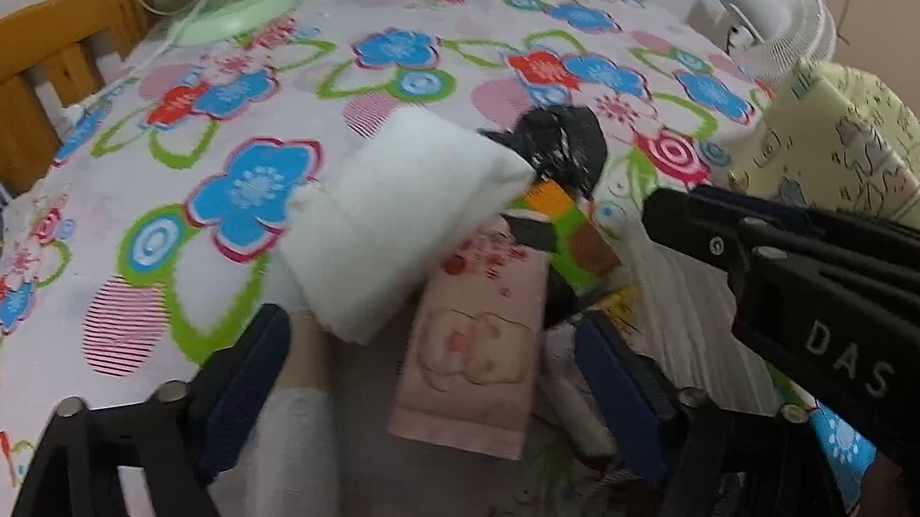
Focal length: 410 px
1. What does the pink tissue pack at pixel (471,361) measure across? (in centimeters) Answer in a sentence.
The width of the pink tissue pack at pixel (471,361) is 4.0 cm.
